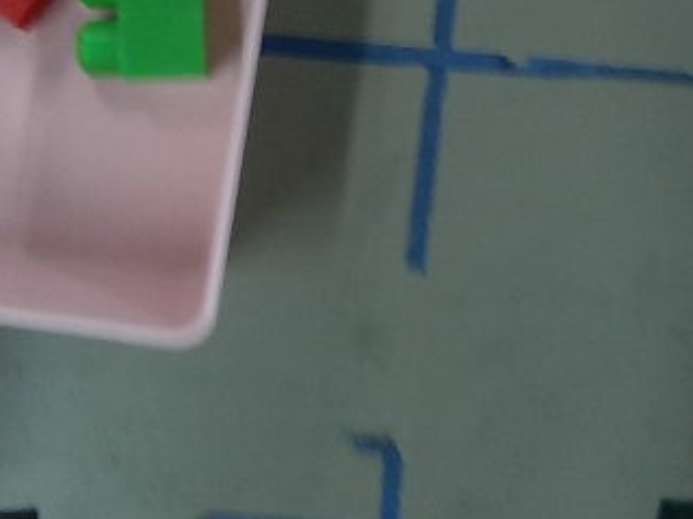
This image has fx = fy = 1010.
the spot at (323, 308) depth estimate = 482 mm.
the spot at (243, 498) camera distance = 493 mm.
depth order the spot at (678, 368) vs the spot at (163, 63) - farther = The spot at (678, 368).
